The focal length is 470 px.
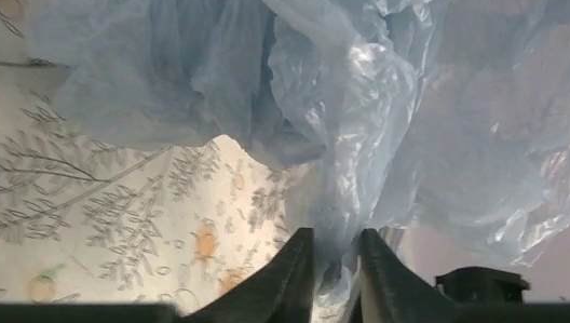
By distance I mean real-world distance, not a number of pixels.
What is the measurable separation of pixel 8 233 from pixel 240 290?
8.6cm

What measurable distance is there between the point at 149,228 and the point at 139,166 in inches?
1.00

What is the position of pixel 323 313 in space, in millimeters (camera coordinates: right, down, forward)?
(31, 122, 368)

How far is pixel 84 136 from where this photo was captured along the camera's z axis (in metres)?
0.174

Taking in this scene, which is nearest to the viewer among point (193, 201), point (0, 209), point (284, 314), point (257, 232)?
point (284, 314)

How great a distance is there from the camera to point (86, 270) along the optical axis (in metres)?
0.167

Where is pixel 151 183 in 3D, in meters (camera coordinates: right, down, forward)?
(-0.055, 0.009, 0.203)

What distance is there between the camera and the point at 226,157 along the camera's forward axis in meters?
0.260

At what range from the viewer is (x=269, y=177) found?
305mm

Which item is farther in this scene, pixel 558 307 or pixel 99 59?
pixel 99 59

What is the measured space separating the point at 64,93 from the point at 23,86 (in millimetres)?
11

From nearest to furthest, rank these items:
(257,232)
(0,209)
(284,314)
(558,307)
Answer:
(558,307) < (284,314) < (0,209) < (257,232)

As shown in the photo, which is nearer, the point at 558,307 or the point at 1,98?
the point at 558,307

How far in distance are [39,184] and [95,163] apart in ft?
0.078

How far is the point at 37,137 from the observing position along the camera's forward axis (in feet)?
0.514

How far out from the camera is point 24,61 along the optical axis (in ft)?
0.512

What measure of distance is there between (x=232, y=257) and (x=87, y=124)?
4.62 inches

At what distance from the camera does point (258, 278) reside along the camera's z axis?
10.1 centimetres

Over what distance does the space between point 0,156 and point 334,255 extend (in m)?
0.101

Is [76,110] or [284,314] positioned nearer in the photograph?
[284,314]

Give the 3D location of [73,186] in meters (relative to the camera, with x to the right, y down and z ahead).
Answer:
(-0.071, 0.009, 0.167)

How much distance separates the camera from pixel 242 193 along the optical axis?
0.272 m

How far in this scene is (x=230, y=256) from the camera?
253 mm
